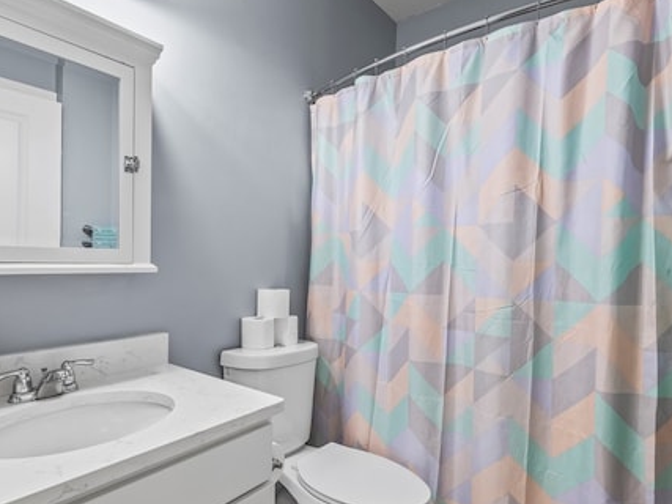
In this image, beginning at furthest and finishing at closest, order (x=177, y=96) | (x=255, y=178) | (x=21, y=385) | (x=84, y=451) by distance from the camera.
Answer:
(x=255, y=178) > (x=177, y=96) > (x=21, y=385) > (x=84, y=451)

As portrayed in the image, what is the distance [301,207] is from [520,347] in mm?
1022

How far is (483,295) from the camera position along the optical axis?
137 cm

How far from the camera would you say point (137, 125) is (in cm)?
119

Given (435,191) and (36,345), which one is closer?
(36,345)

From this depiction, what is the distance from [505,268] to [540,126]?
0.43m

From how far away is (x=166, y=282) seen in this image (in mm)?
1312

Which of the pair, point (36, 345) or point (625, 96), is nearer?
point (36, 345)

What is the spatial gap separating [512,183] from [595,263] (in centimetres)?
32

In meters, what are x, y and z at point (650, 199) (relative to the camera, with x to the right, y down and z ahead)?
(0.80, -0.13, 1.17)

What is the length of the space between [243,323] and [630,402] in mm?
1183

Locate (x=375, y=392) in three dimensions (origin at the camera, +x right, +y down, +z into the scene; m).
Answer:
(0.14, 0.54, 1.61)

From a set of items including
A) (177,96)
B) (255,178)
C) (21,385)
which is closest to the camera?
(21,385)

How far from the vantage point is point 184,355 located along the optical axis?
136 cm

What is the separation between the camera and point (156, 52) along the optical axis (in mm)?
1203

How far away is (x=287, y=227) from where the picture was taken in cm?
179

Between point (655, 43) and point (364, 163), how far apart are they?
0.90m

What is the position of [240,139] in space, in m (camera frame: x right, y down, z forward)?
(-0.37, -0.42, 1.57)

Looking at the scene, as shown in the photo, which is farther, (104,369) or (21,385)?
(104,369)

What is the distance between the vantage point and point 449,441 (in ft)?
4.68

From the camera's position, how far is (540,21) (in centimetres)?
135

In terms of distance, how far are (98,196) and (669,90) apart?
1521 millimetres

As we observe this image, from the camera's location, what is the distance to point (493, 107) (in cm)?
139
